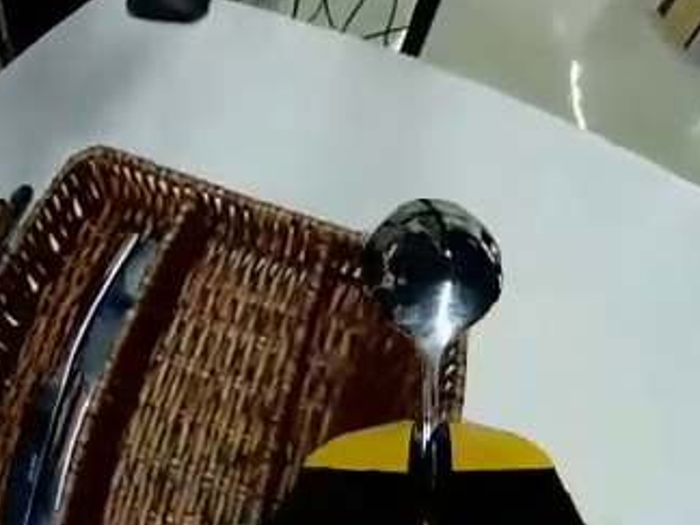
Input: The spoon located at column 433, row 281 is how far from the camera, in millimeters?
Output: About 127 millimeters.
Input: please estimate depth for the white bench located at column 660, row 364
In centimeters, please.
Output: I'd estimate 30.2 centimeters.
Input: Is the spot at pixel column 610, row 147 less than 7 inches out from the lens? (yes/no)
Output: No
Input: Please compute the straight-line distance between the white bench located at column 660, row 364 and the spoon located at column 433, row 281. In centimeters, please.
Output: approx 29.6 centimeters
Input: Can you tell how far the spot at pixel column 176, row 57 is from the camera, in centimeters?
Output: The depth is 38.3 centimeters.
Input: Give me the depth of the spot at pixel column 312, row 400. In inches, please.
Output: Maybe 9.5 inches.
